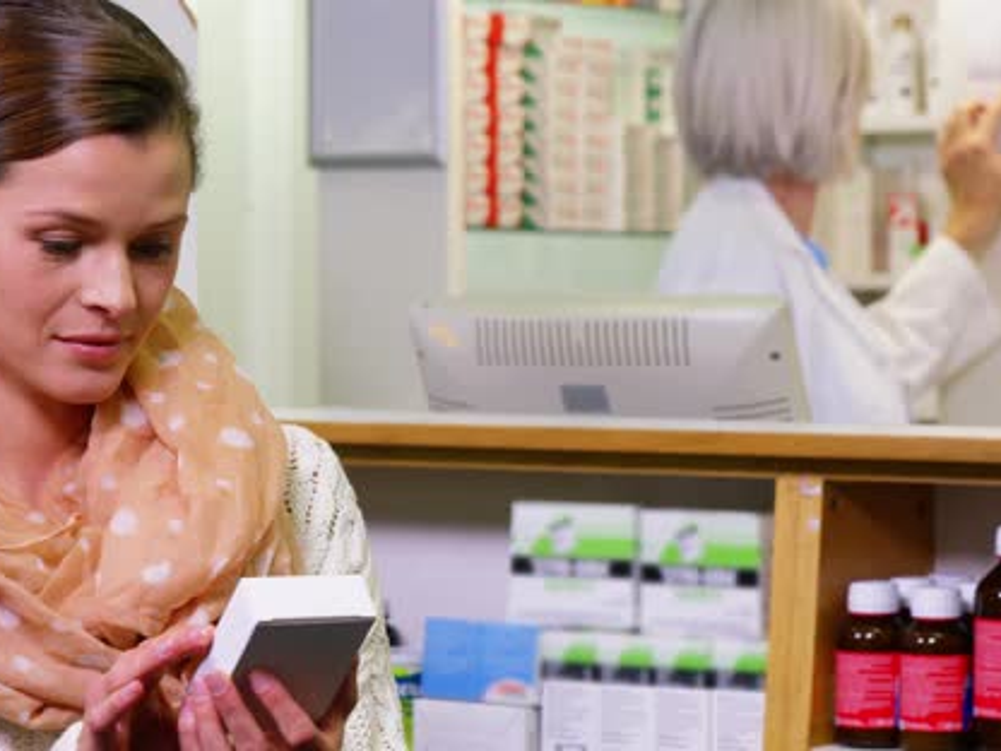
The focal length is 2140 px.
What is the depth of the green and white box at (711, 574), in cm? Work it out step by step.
Opposite edges: (702, 510), (702, 639)
Real span ≈ 14.8 cm
Span in pixels = 639 − 510 = 129 px
Depth = focal length × real span ÷ span in pixels = 2140 × 14.8 ÷ 129 = 245.5 cm
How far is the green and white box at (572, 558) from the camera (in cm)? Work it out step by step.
Opposite edges: (509, 566), (637, 566)
Real span ≈ 15.1 cm
Span in pixels = 637 − 509 = 128 px
Depth = focal length × real span ÷ span in pixels = 2140 × 15.1 ÷ 128 = 252.5 cm
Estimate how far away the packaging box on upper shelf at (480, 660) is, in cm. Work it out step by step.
Opposite edges: (421, 660), (538, 660)
Real span ≈ 13.9 cm
Span in pixels = 538 − 421 = 117 px
Depth = focal length × real span ÷ span in pixels = 2140 × 13.9 ÷ 117 = 254.2 cm
